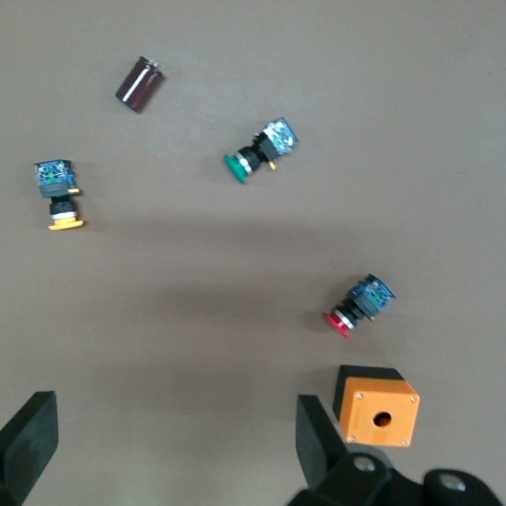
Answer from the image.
<question>Say the move that gets the fingers lined up with the brown cylinder at 144,78. Report lengths in centimeters. Answer in JSON. Use signs: + is right and down.</question>
<answer>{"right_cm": -5.3, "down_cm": -21.5}</answer>
<question>Along the direction of approach, how far does the brown cylinder at 144,78 lie ahead of the tips, in centimeters? Answer in JSON.</question>
<answer>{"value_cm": 29.8}</answer>
